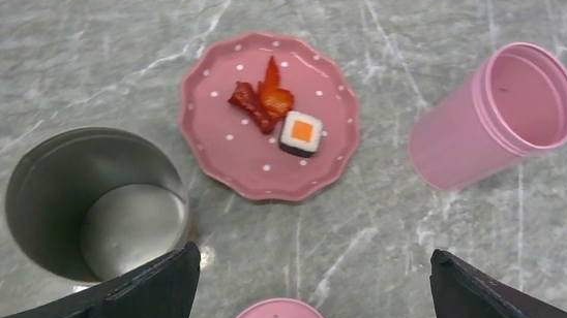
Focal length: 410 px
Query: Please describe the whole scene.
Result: A pink plate with white dots holds a few small food-like items on a grey marbled surface. A grey metallic container stands to the left and a pink cup-like container to the right. Part of another pink object shows at the bottom, between two dark gripper fingers.
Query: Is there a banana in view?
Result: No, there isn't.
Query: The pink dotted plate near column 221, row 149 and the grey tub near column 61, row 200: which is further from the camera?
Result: the pink dotted plate
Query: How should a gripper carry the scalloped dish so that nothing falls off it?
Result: Grip it firmly by the rim and keep it level while moving slowly.
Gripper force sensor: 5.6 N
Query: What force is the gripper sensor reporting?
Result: 5.6 N
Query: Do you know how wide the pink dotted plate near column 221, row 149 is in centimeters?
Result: about 19 centimeters
